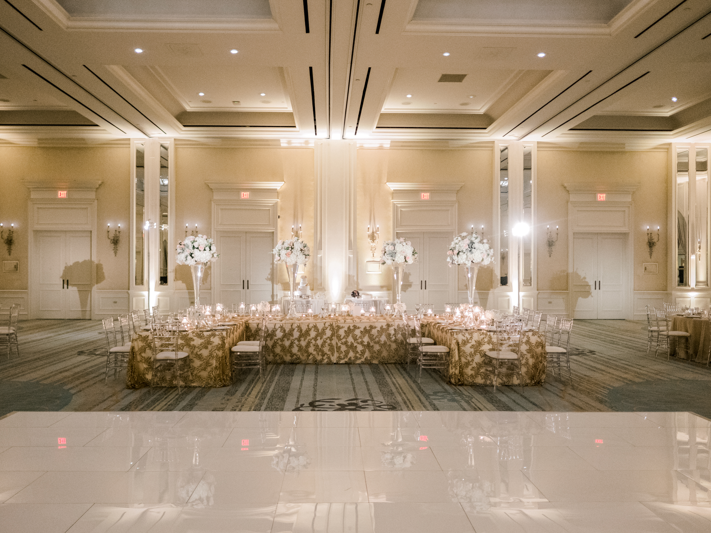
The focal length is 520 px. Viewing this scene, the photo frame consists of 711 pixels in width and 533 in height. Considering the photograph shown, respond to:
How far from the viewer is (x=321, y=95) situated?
10298 millimetres

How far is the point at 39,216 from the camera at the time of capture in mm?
14012

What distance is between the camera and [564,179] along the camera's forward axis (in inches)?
579

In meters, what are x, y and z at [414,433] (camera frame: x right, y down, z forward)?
(0.51, 1.44, 4.54)

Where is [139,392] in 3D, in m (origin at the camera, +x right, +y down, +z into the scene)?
(-2.58, 1.50, 6.18)

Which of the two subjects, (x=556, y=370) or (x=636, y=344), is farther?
(x=636, y=344)

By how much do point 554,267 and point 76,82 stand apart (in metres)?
12.4

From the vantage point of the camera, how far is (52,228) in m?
14.0

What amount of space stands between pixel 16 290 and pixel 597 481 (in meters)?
15.1

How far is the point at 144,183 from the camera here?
1365 cm

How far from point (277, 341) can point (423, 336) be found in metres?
2.43

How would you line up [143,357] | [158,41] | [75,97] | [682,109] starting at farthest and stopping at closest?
[682,109] → [75,97] → [158,41] → [143,357]

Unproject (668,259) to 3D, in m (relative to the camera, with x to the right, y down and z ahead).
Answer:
(8.67, -0.19, 14.78)

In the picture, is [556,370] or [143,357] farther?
[556,370]

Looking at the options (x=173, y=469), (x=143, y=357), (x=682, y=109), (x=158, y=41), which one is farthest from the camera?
(x=682, y=109)

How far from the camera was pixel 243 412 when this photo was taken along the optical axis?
207 inches

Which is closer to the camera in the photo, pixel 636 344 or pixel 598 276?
pixel 636 344

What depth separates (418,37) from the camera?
24.9 ft

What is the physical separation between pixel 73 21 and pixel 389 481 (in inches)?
287

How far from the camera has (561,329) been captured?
284 inches

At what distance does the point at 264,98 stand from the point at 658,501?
36.2 ft

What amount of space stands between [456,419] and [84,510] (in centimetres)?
321

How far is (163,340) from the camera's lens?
21.3ft
